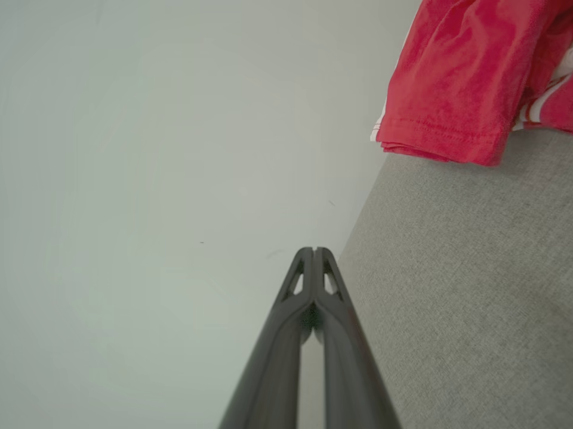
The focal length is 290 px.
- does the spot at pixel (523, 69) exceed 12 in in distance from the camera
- No.
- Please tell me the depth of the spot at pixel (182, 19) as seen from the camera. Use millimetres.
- ~448 mm.
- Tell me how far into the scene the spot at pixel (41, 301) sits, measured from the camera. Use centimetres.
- ~69 cm.
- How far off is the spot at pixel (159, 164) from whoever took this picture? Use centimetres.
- ~56 cm.
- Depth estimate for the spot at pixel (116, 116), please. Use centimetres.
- ~52 cm.
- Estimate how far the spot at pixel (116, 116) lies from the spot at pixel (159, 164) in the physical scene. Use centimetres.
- ~10 cm.
